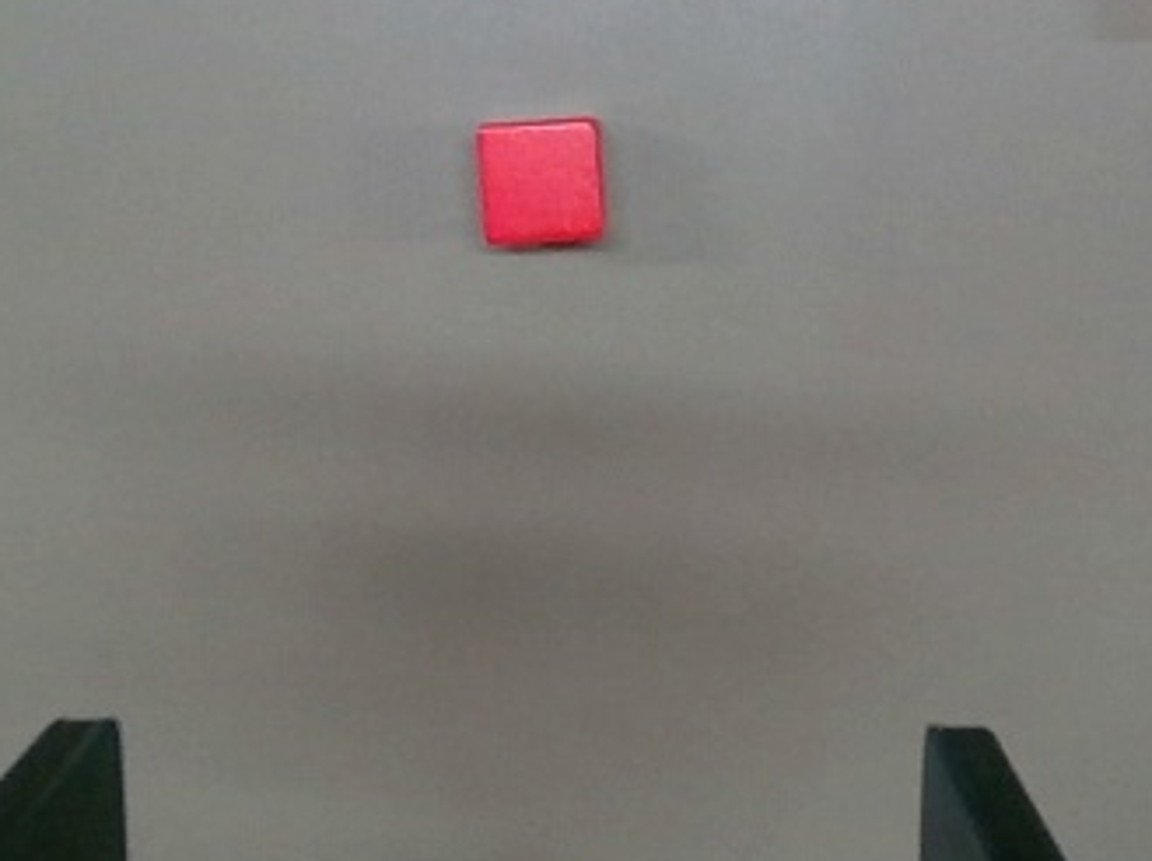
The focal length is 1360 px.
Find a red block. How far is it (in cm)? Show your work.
Location: (537, 166)
Edge pixels: (537, 124), (544, 247)
Apparent span = √((544 - 537)² + (247 - 124)²) = 123 px
True span ≈ 5.0 cm
Depth = focal length × true span / apparent span = 1360 × 5.0 / 123 = 55.3 cm
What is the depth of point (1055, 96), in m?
0.596
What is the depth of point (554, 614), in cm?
62.7
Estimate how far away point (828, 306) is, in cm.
60.9
